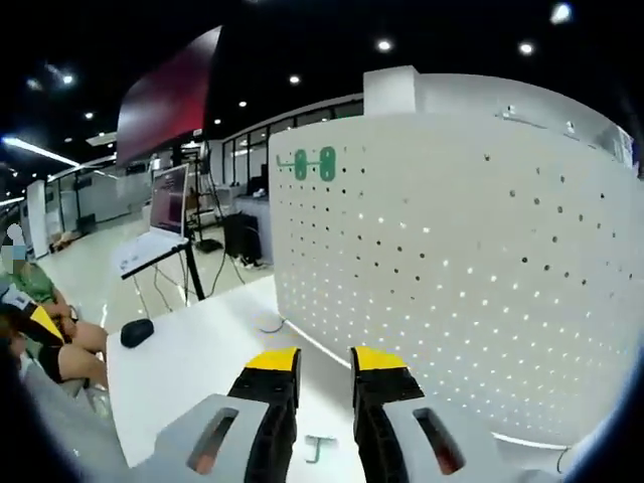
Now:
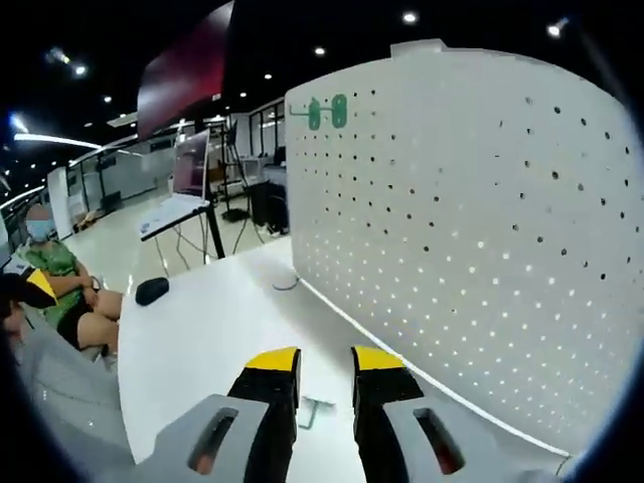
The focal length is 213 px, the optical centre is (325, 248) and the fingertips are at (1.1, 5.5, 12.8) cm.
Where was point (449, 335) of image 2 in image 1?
[435, 369]
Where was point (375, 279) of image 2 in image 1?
[363, 324]
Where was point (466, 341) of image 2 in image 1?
[451, 373]
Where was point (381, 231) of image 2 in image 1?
[368, 282]
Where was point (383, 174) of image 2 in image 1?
[371, 230]
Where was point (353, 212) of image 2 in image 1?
[342, 264]
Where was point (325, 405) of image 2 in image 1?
[327, 439]
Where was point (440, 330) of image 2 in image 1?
[427, 366]
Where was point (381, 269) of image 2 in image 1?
[369, 315]
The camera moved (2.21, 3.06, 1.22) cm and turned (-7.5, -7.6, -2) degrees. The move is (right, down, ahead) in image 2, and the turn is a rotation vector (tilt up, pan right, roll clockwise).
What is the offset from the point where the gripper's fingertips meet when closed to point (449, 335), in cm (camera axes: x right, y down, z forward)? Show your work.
In image 1: (435, 369)
Lens distortion: too large to triangulate
Depth by eye ≈ 19.4 cm
Right of the camera ≈ 13.8 cm
Down from the camera ≈ 9.7 cm
Offset = (right, down, depth) − fingertips = (13.8, 9.7, 19.4) − (1.1, 5.5, 12.8) = (12.7, 4.2, 6.6) cm
Would the fingertips close on that exact spot? no
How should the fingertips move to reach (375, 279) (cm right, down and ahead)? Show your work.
In image 1: (363, 324)
Lens distortion: too large to triangulate
Depth by eye ≈ 26.7 cm
Right of the camera ≈ 6.5 cm
Down from the camera ≈ 3.9 cm
Offset = (right, down, depth) − fingertips = (6.5, 3.9, 26.7) − (1.1, 5.5, 12.8) = (5.4, -1.6, 13.9) cm
Would the fingertips close on that exact spot? no
